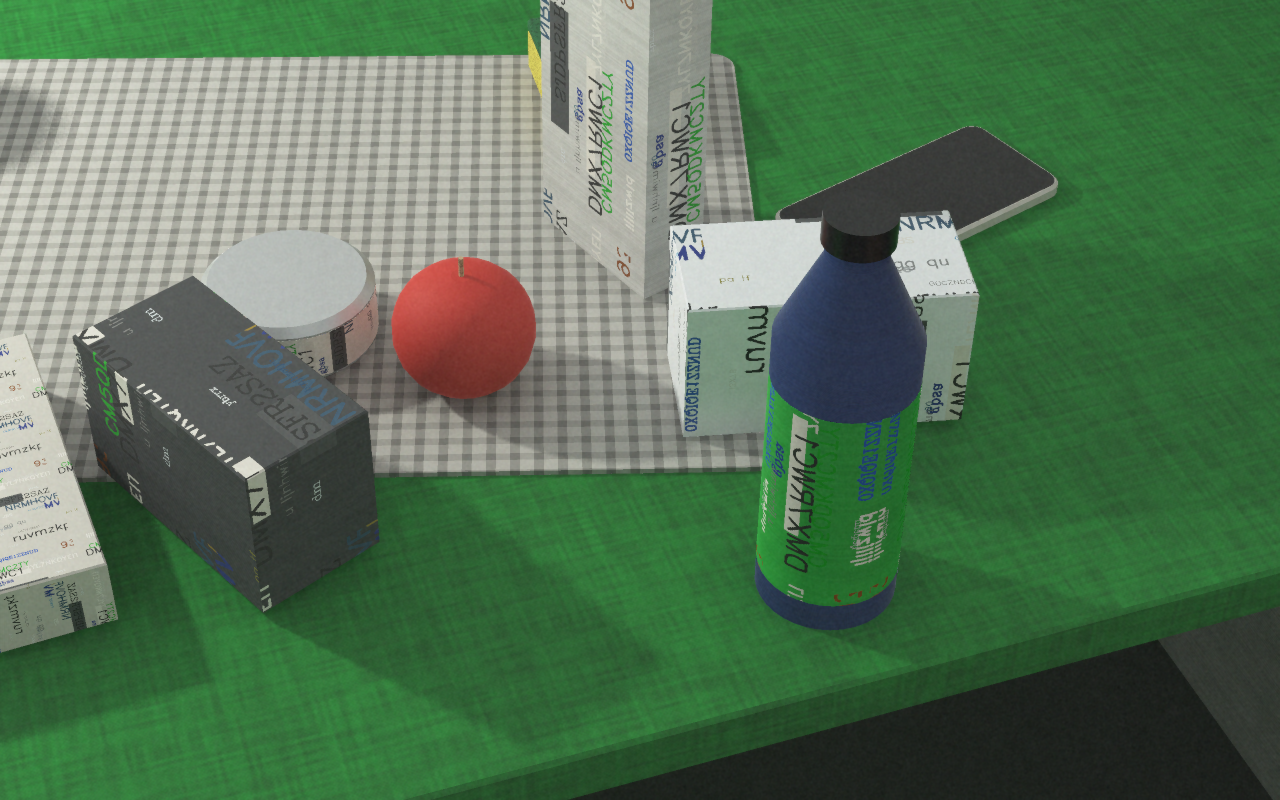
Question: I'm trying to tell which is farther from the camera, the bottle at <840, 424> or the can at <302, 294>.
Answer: can

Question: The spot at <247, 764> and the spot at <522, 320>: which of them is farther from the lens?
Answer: spot at <522, 320>

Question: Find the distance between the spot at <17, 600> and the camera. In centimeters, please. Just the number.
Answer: 91.5

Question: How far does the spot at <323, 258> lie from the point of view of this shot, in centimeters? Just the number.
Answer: 108.1

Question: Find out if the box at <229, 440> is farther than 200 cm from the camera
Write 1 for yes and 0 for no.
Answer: 0

